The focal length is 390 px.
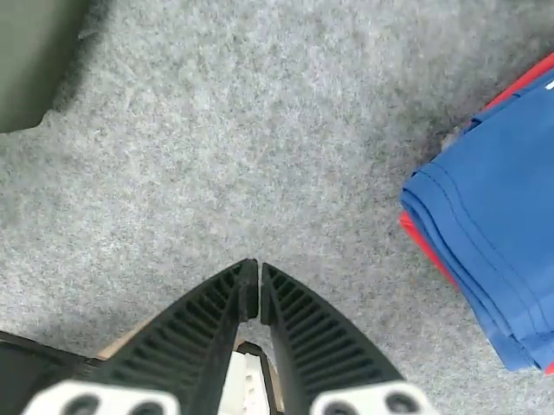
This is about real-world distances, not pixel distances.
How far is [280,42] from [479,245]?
0.453ft

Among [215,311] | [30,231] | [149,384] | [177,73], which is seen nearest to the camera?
[149,384]

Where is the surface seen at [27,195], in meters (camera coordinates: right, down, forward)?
(-0.147, -0.007, 0.223)

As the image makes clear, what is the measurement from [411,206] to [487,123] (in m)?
0.05

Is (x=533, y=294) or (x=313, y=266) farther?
(x=313, y=266)

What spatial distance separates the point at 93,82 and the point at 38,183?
0.222 feet

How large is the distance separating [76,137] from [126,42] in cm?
5.8

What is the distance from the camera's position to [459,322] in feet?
0.86

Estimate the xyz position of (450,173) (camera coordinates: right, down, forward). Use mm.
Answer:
(74, -15, 175)

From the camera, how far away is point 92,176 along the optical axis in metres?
0.22

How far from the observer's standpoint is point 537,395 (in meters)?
0.29

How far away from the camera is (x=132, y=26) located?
193 millimetres

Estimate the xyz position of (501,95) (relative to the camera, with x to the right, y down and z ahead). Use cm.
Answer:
(10.8, -5.6, 19.5)

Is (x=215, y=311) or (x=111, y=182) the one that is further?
(x=111, y=182)

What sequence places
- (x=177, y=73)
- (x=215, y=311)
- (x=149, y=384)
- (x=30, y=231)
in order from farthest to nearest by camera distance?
(x=30, y=231) > (x=177, y=73) > (x=215, y=311) > (x=149, y=384)

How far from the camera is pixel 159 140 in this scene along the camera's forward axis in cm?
21.4

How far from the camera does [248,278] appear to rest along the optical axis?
0.12 m

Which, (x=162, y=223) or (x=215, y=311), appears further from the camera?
(x=162, y=223)

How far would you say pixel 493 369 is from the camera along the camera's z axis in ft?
0.91

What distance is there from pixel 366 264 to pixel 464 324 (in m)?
0.08

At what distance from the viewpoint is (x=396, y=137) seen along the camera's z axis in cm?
21.7

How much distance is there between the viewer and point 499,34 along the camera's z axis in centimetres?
20.0

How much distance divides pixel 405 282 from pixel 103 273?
0.620ft
